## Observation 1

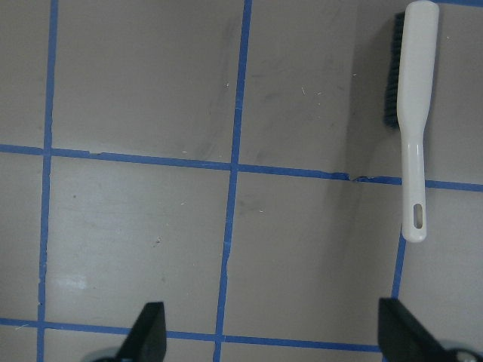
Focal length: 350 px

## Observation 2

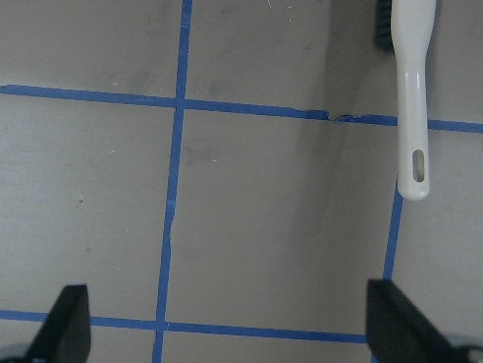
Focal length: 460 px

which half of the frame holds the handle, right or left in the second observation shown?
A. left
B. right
B.
